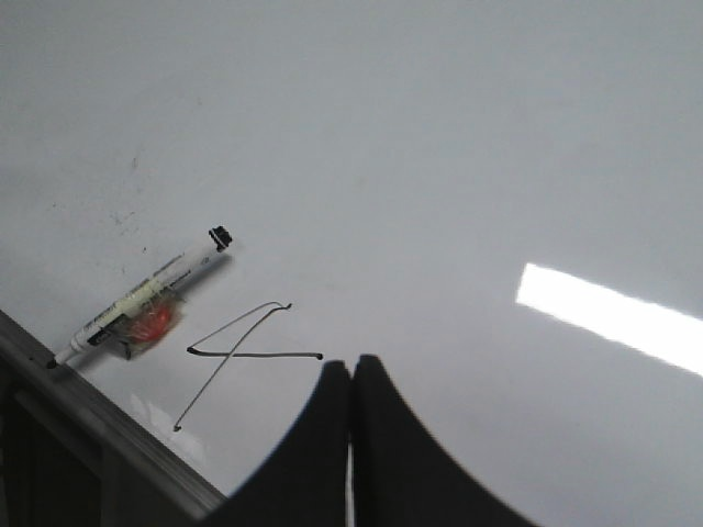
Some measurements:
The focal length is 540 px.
I want to know how far pixel column 250, row 506 is from pixel column 511, row 175. [mm]
around 310 mm

i need the depth for pixel column 276, row 490
[mm]
around 68 mm

Distance of pixel column 250, row 506 from the lens in mm?
around 65 mm

